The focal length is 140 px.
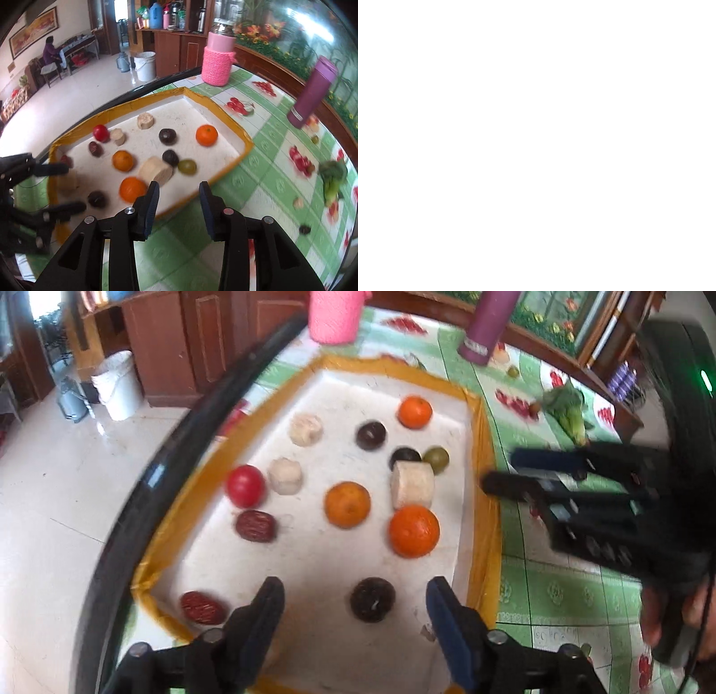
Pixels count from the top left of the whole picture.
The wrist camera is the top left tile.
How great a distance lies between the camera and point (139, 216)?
0.245 ft

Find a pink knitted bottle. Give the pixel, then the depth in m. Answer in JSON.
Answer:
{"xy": [218, 65], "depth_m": 0.275}

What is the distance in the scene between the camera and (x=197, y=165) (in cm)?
20.2

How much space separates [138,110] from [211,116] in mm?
138

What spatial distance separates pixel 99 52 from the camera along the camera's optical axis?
251.5cm

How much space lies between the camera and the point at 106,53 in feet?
8.731

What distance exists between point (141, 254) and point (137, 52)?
2.288 metres

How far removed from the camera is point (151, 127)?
240 mm

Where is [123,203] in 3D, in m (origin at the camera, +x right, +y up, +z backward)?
(-0.073, -0.073, -0.166)

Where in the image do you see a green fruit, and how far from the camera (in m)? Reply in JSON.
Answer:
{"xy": [187, 166], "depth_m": 0.183}

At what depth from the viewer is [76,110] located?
4.580 ft

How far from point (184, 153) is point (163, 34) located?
1.447 metres

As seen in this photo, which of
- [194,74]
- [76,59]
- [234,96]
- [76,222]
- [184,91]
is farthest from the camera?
[76,59]

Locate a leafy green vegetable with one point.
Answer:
(332, 179)

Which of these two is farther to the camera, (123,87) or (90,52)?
(90,52)

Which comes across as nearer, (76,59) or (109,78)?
(109,78)

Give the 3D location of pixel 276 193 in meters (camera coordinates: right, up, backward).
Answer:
(0.165, -0.072, -0.178)

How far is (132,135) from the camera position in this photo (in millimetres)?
229

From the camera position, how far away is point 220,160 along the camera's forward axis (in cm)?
20.6

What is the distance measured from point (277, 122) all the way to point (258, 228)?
311 mm

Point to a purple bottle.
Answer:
[312, 90]
